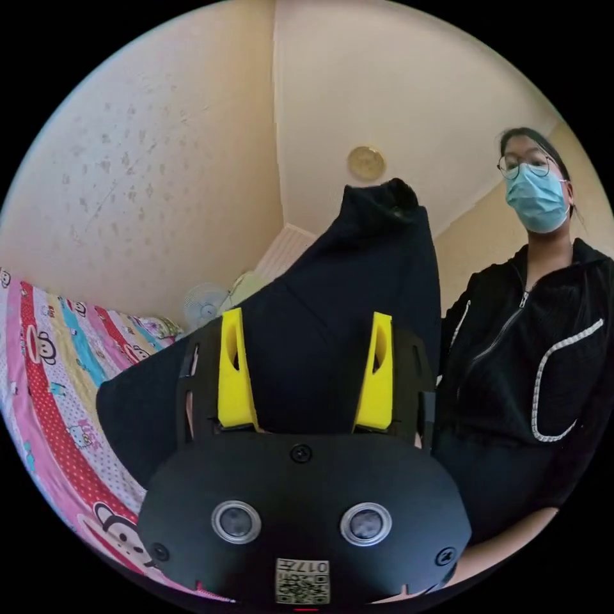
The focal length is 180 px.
What's the range from the camera to the surface at x=192, y=256? A rough figure will do.
Answer:
about 5 feet
Is the surface at x=186, y=283 or the surface at x=199, y=307 the nearer one?
Answer:
the surface at x=199, y=307
i need the depth for the surface at x=282, y=234
A rough figure will do.
Answer:
about 11 feet
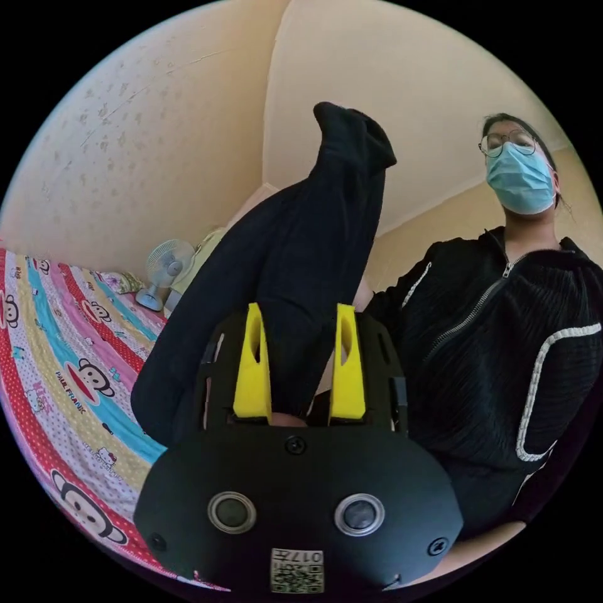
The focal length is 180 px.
What's the range from the camera to the surface at x=178, y=177? A rough figure will do.
Answer:
about 4 feet
